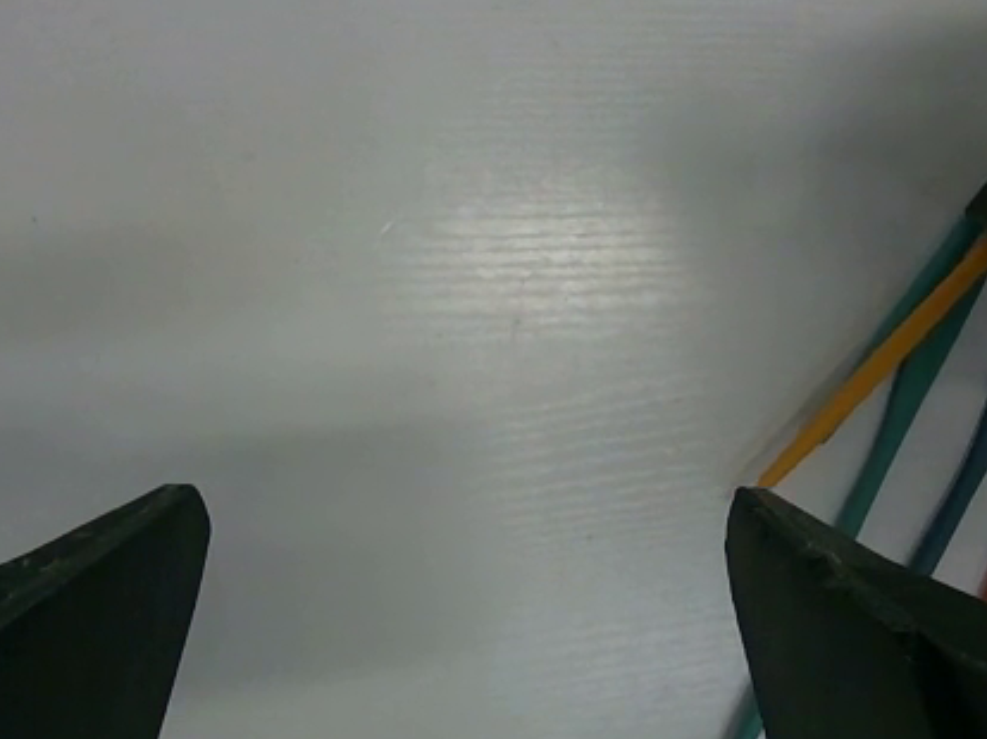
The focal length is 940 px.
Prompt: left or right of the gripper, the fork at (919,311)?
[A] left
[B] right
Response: B

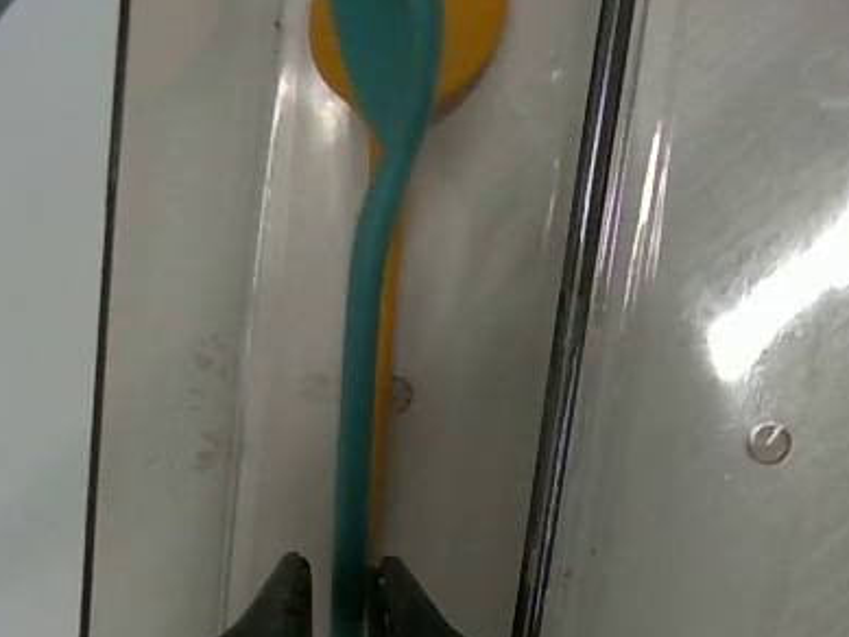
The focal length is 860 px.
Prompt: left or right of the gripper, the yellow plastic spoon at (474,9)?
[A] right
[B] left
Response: A

